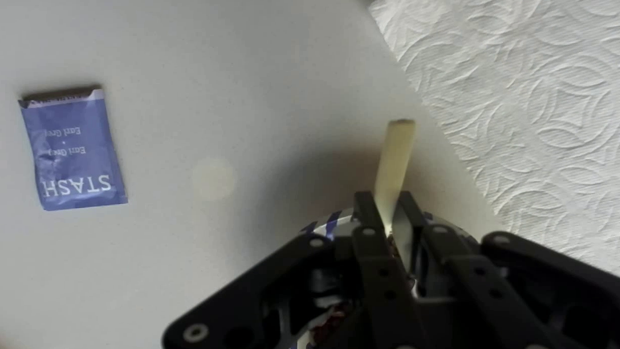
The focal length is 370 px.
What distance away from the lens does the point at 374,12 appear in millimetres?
216

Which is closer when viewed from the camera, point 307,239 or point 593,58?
point 307,239

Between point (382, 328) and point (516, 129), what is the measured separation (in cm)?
18.7

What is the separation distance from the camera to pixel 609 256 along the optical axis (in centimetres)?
22.4

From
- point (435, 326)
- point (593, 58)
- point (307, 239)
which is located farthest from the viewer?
point (593, 58)

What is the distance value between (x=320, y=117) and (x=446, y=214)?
10.1 centimetres

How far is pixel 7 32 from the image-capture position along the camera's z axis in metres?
0.247

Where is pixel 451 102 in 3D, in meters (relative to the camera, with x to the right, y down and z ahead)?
(0.085, -0.043, 0.220)

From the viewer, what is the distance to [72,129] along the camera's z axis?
9.98 inches

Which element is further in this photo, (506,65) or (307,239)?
(506,65)

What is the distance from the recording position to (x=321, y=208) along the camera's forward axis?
0.244m

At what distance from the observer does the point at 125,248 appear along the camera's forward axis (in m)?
0.268

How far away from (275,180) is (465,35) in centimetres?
14.4

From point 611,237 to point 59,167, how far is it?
35.9 cm

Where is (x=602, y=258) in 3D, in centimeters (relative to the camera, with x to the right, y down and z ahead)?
(18.0, 5.2, 22.5)

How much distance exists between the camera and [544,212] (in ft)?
0.736

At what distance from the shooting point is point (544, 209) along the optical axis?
0.735 ft

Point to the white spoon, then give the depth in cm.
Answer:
(395, 158), 15.3 cm
